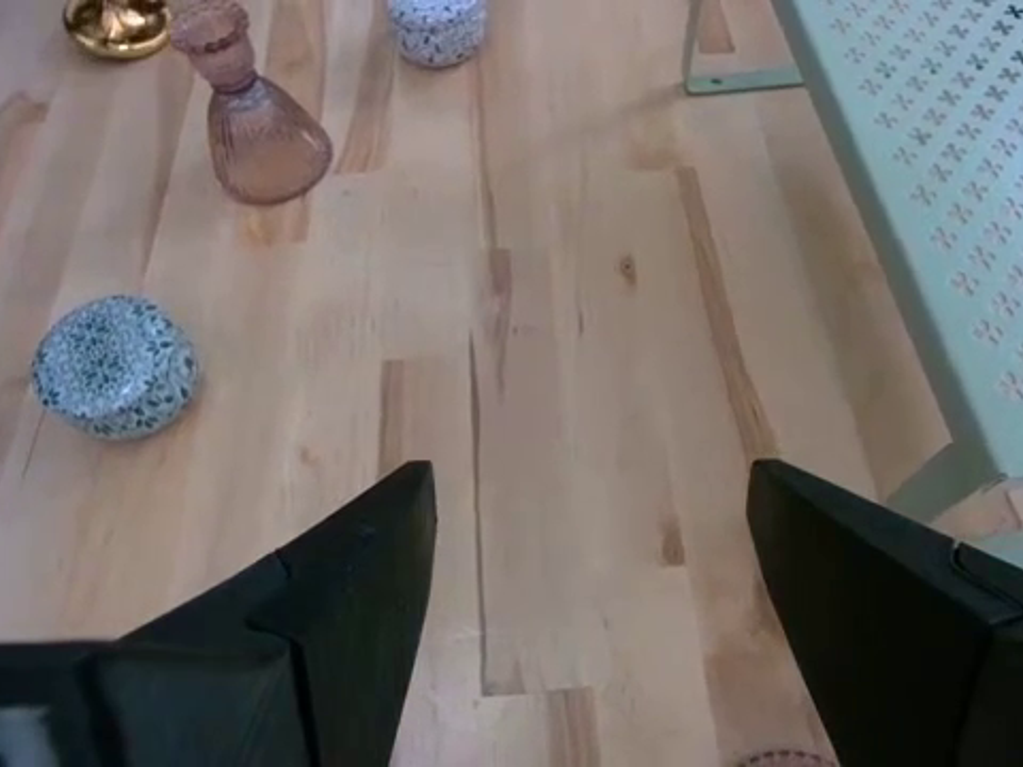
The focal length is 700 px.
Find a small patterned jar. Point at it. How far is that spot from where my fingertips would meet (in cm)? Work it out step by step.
Where the fingertips would meet: pixel (611, 501), depth ≈ 10.9 cm
Small patterned jar: pixel (116, 369), depth ≈ 29.8 cm
Forward = object depth − fingertip depth = 29.8 − 10.9 = 18.9 cm
Right of the fingertips ≈ -19.6 cm
Down from the fingertips ≈ -2.4 cm
Total distance = √(forward² + right² + down²) = √(18.9² + (-19.6)² + (-2.4)²) = 27.3 cm
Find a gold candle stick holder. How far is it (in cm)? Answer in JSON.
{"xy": [116, 39], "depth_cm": 45.6}
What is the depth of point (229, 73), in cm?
34.3
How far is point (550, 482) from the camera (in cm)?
30.9
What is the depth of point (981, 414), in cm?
17.1
